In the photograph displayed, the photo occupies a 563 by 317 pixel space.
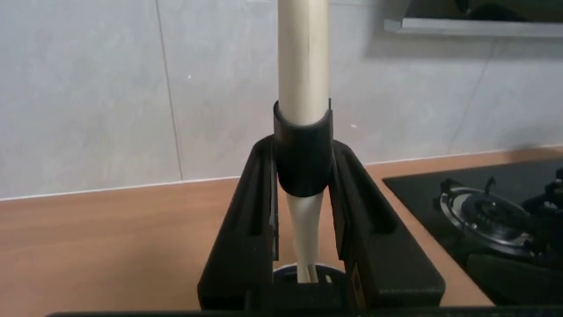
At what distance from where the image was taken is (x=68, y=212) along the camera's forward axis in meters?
0.549

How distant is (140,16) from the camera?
49.9cm

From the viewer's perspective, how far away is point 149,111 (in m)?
0.598

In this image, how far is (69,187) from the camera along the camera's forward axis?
63.6 cm

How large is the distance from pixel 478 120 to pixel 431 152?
0.148m

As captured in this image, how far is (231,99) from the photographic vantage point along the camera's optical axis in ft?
2.085

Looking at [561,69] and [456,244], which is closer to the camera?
[456,244]

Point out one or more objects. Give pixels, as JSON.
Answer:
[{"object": "cream handle", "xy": [304, 53]}]

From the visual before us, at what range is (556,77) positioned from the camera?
779 mm

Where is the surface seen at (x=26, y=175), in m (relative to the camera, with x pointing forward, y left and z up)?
(0.598, 0.546, -0.028)

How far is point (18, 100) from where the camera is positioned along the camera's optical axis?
1.693 feet

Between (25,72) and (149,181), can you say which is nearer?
(25,72)

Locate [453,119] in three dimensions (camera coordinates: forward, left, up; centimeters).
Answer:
(77.2, -46.6, 11.8)

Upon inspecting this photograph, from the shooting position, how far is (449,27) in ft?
1.621

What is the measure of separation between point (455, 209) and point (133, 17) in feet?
2.426

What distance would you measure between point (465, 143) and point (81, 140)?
100.7 centimetres

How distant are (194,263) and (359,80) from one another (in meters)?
0.514
